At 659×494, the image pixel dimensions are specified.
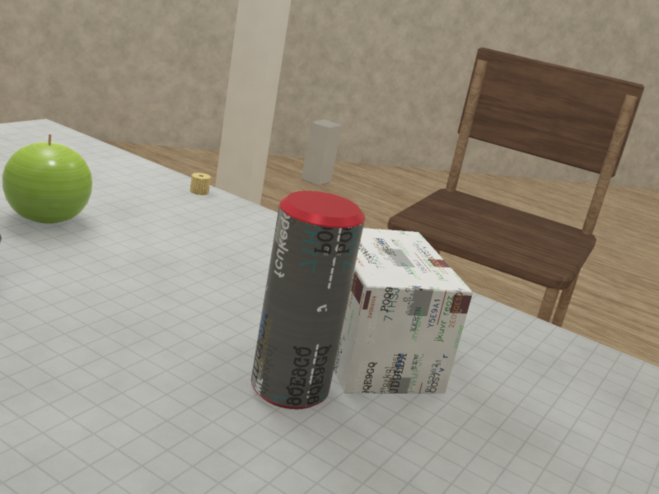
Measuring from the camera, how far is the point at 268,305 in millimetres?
467

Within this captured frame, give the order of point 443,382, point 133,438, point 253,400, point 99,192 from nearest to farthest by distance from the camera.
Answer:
point 133,438 → point 253,400 → point 443,382 → point 99,192

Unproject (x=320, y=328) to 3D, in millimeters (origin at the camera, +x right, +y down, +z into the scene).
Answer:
(-6, 50, 461)

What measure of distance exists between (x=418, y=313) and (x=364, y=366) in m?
0.05

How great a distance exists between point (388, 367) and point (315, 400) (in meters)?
0.06

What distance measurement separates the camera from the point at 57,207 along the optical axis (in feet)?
2.15

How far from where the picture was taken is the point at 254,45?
243.7cm

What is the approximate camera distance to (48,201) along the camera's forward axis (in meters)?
0.65

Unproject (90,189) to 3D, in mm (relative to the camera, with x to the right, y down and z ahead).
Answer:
(-217, -52, 683)

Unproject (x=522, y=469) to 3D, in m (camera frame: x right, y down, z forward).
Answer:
(0.121, 0.139, 0.470)

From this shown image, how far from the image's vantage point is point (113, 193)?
0.79m

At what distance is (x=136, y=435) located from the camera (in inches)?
17.13

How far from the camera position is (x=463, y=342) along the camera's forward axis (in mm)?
616

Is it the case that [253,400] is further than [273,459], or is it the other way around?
[253,400]

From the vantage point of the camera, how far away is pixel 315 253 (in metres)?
0.44

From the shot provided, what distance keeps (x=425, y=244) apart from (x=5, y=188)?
14.51 inches

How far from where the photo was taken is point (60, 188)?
2.137ft

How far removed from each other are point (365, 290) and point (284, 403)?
88mm

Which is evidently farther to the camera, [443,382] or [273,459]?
[443,382]

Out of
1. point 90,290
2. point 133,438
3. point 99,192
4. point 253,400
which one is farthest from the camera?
point 99,192

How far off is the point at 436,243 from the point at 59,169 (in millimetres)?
1173

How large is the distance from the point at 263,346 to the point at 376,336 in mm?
77

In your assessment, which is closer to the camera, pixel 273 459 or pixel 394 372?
pixel 273 459
